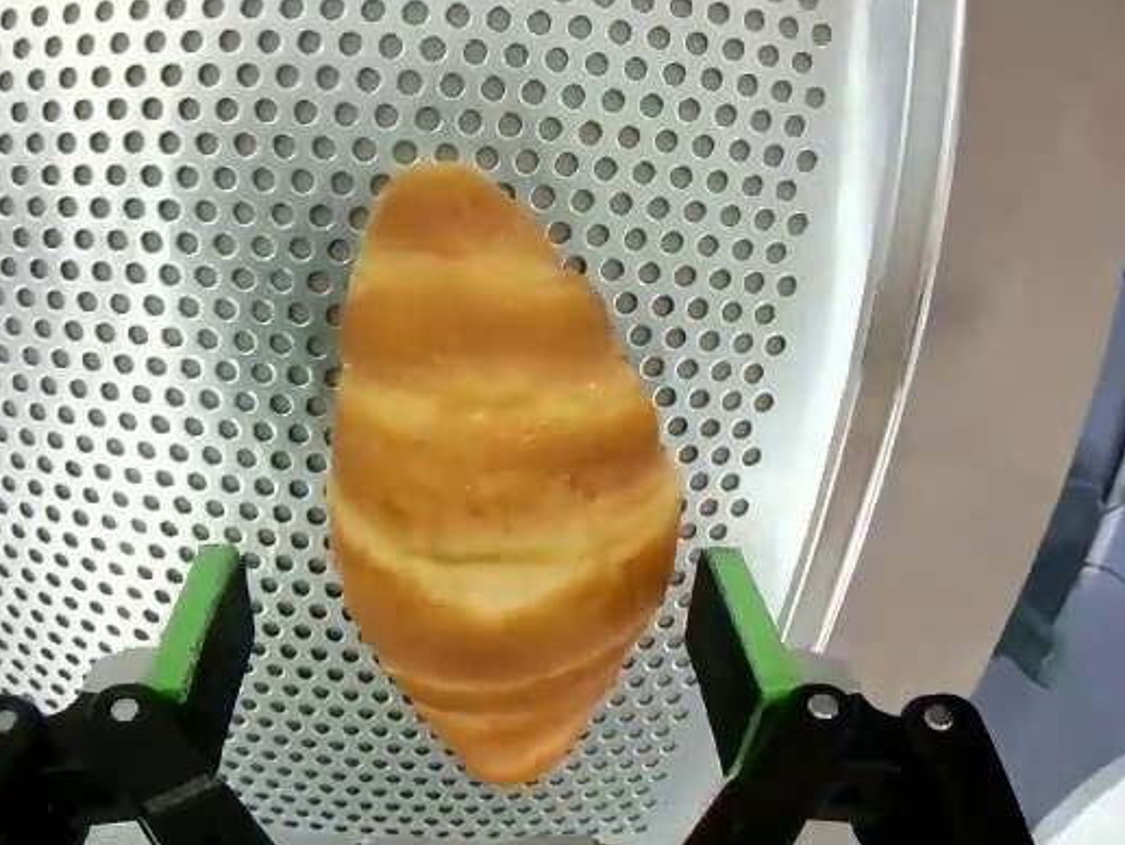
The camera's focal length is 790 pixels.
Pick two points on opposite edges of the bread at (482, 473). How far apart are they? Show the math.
Real size ≈ 6.3 cm
Opposite edges: (331, 473), (673, 473)
Apparent size = 673 - 331 = 342 px
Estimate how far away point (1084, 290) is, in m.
0.168
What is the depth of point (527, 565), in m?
0.127
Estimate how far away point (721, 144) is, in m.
0.155
